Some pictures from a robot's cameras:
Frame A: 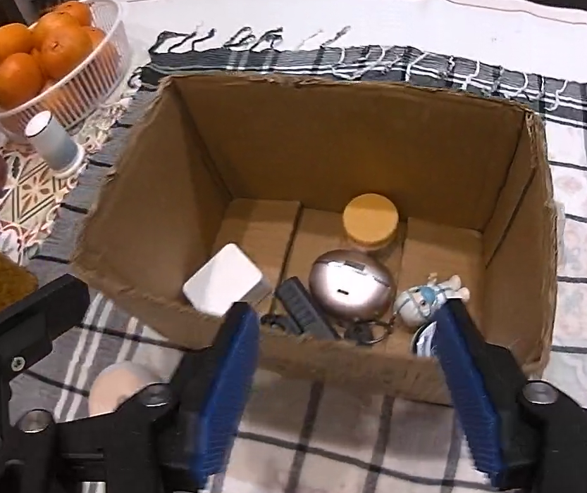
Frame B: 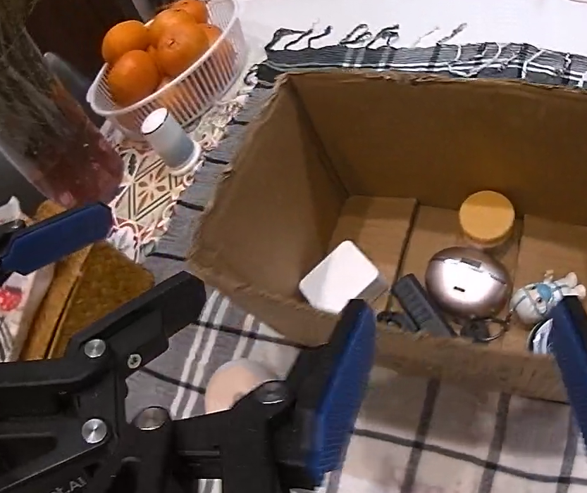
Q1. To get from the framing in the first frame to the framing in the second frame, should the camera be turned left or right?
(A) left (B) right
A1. (A)

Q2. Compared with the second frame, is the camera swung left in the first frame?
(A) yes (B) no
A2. (B)

